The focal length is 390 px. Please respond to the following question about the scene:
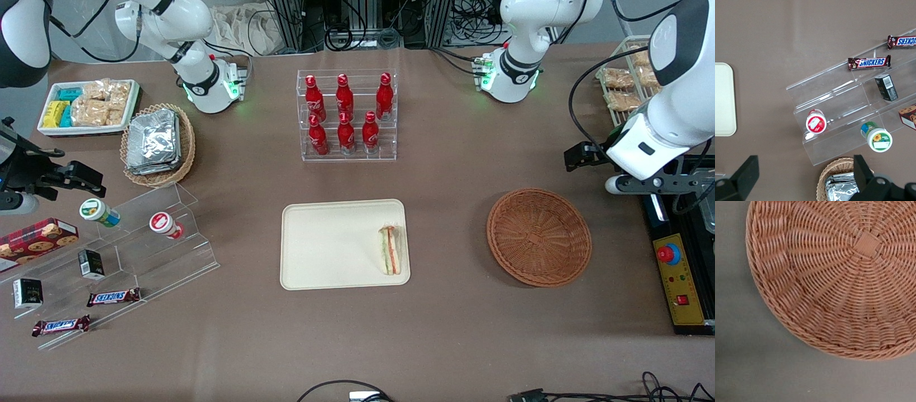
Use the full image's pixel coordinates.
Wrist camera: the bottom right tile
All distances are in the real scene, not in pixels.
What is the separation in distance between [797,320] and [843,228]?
0.445 ft

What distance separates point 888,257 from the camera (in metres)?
0.51

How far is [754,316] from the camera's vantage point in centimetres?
58.4

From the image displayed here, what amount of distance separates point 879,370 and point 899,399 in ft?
0.18

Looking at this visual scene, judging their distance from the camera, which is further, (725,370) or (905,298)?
(725,370)

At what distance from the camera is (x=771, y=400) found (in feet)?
2.02

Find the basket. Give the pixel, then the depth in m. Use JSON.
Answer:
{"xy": [865, 236], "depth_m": 0.502}

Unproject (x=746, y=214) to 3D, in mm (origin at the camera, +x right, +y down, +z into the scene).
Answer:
(-88, -115, 548)

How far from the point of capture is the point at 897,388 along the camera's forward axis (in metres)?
0.56

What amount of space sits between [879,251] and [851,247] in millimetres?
37

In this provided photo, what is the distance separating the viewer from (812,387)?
0.59m

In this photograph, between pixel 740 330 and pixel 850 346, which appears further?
pixel 740 330

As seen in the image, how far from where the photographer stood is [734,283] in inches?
22.75

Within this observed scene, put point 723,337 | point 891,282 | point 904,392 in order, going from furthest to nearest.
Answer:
point 723,337
point 904,392
point 891,282

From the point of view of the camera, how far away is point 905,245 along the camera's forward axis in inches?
19.54

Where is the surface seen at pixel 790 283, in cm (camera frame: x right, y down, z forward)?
(-3.2, -2.4, 53.9)

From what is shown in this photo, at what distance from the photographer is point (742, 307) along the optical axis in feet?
1.92

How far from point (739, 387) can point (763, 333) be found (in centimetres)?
10.0
